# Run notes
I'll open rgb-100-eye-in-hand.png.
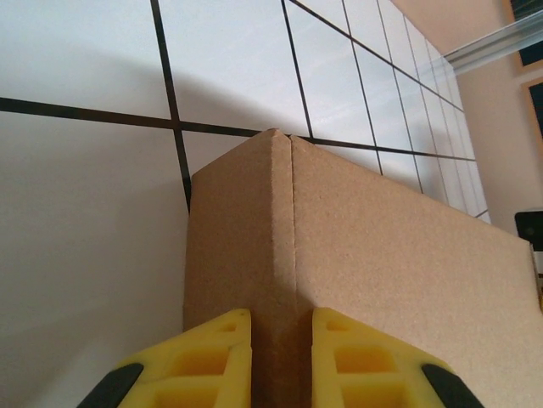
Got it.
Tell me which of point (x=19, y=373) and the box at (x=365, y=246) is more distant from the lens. The box at (x=365, y=246)
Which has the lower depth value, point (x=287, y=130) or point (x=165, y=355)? Point (x=165, y=355)
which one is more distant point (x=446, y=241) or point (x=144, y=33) Point (x=446, y=241)
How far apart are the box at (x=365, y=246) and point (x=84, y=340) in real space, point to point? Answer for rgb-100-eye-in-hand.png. 9.4cm
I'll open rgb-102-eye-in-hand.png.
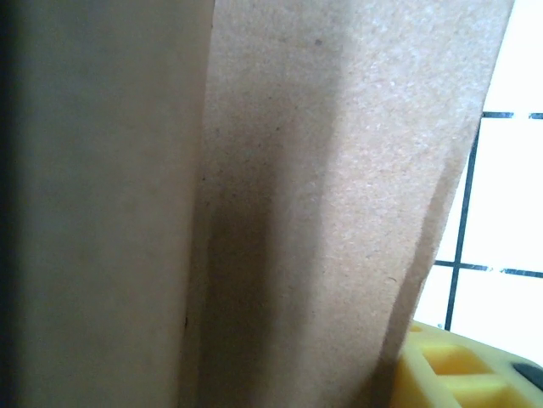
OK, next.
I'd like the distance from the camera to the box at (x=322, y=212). 5.7cm
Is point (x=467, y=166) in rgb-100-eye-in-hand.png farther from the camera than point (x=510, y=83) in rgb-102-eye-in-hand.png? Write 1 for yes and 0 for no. 1
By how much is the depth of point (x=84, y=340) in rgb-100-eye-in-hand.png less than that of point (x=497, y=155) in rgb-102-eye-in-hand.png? 11.5cm
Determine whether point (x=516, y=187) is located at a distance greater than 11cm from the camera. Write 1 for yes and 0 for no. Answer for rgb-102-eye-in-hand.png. 1
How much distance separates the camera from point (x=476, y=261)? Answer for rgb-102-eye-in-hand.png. 22.3cm
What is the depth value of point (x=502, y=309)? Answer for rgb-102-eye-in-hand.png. 22.3cm
